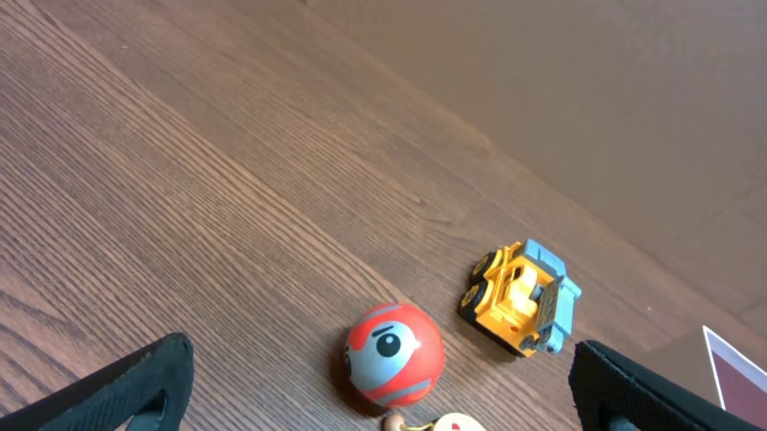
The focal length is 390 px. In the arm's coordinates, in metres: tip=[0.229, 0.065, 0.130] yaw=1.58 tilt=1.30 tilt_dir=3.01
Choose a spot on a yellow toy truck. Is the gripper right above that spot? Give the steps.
Yellow toy truck: at (520, 301)
Spot straight below the gripper: below the image
Error right in the image ≈ 0.153 m
Error up in the image ≈ 0.116 m
Image right, in the arm's axes = (cos(yaw), sin(yaw)) = (cos(1.58), sin(1.58)) = (-0.009, 1.000)
Image up, in the arm's axes = (-sin(yaw), cos(yaw)) = (-1.000, -0.009)
Move = error right × image right + error up × image up = 0.153 × (-0.009, 1.000) + 0.116 × (-1.000, -0.009) = (-0.117, 0.152) m
Target = tip + move = (0.229, 0.065) + (-0.117, 0.152) = (0.112, 0.217) m
Distance to move = √((-0.117)² + 0.152²) = 0.192 m
Lined up (within 0.02 m)? 0.192 ≥ 0.02, so no
